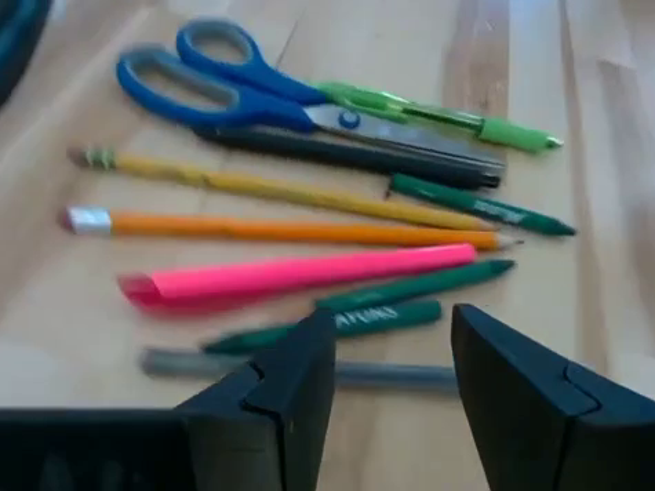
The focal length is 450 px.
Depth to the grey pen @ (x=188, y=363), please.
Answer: 15.4 centimetres
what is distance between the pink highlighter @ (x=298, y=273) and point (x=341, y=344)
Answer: 3.1 centimetres
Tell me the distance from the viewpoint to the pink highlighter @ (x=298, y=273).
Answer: 17.2 centimetres
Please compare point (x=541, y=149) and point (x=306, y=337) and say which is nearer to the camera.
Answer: point (x=306, y=337)
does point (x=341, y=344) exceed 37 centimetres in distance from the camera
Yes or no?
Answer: no
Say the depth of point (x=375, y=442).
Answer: 14.6 centimetres
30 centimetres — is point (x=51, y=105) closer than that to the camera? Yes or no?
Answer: yes
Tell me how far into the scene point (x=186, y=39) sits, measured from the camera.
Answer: 24.3 centimetres
